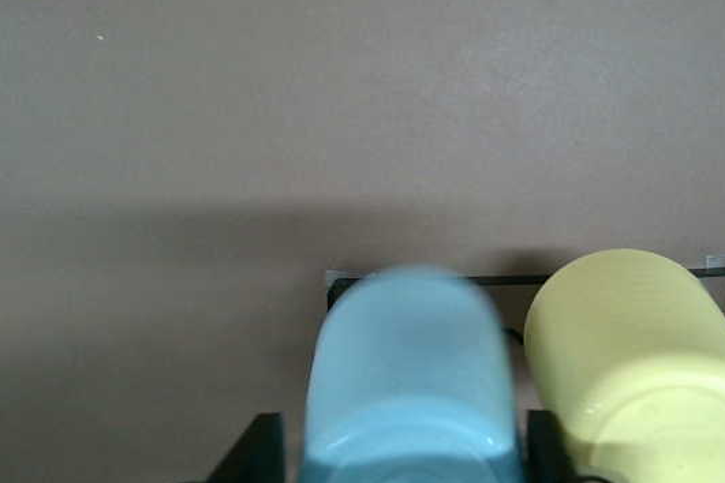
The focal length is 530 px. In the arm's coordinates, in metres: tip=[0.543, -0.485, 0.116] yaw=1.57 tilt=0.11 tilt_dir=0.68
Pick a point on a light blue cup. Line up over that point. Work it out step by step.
Light blue cup: pixel (408, 416)
Where the gripper would land: (406, 430)
Offset right in the picture ≈ 0.001 m
Offset up in the picture ≈ 0.024 m
Picture right, in the arm's axes = (cos(yaw), sin(yaw)) = (cos(1.57), sin(1.57)) = (0.001, 1.000)
Picture up, in the arm's axes = (-sin(yaw), cos(yaw)) = (-1.000, 0.001)
Move = offset right · picture right + offset up · picture up = 0.001 · (0.001, 1.000) + 0.024 · (-1.000, 0.001) = (-0.024, 0.001) m
Target = tip + move = (0.543, -0.485) + (-0.024, 0.001) = (0.519, -0.484) m
Distance to move = √((-0.024)² + 0.001²) = 0.024 m
Lined up before moving (within 0.02 m)? 0.024 ≥ 0.02, so no
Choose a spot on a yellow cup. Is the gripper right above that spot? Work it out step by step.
Yellow cup: pixel (654, 375)
Where the gripper would land: (406, 430)
Offset right in the picture ≈ 0.064 m
Offset up in the picture ≈ 0.029 m
Picture right, in the arm's axes = (cos(yaw), sin(yaw)) = (cos(1.57), sin(1.57)) = (0.001, 1.000)
Picture up, in the arm's axes = (-sin(yaw), cos(yaw)) = (-1.000, 0.001)
Move = offset right · picture right + offset up · picture up = 0.064 · (0.001, 1.000) + 0.029 · (-1.000, 0.001) = (-0.029, 0.064) m
Target = tip + move = (0.543, -0.485) + (-0.029, 0.064) = (0.514, -0.421) m
Distance to move = √((-0.029)² + 0.064²) = 0.070 m
Lined up (within 0.02 m)? 0.070 ≥ 0.02, so no
